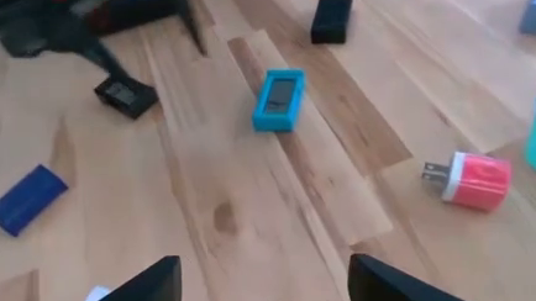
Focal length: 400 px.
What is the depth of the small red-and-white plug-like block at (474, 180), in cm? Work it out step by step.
True span ≈ 5.4 cm
Opposite edges: (424, 171), (508, 187)
Apparent span = √((508 - 424)² + (187 - 171)²) = 86 px
Depth = focal length × true span / apparent span = 400 × 5.4 / 86 = 25.1 cm
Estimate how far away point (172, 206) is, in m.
0.328
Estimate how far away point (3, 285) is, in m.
0.318
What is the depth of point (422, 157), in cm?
30.6
